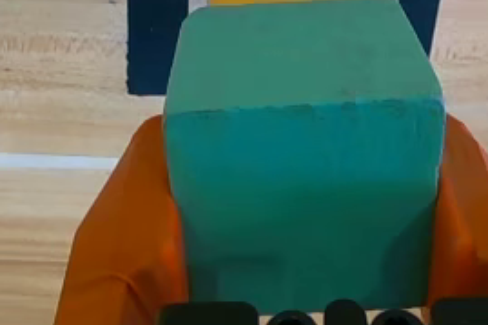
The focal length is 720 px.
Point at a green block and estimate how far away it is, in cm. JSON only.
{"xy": [303, 108], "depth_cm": 10.6}
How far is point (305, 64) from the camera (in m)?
0.12
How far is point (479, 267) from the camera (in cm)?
10.1
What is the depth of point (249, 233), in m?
0.12
